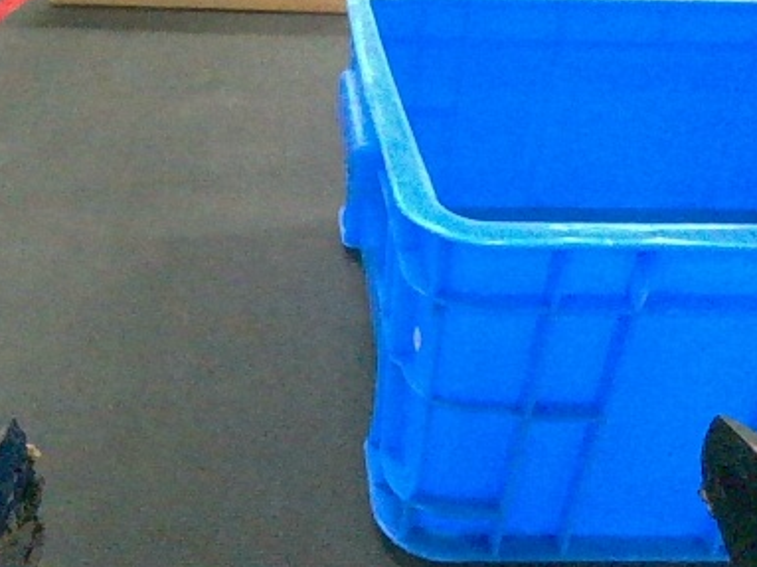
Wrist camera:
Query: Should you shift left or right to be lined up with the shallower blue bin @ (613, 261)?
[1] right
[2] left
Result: [1]
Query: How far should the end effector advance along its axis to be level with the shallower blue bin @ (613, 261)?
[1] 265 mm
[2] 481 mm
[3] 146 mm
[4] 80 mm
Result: [3]
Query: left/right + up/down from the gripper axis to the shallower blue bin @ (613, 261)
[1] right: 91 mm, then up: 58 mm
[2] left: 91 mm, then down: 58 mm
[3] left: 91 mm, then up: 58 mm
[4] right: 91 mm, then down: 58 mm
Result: [4]
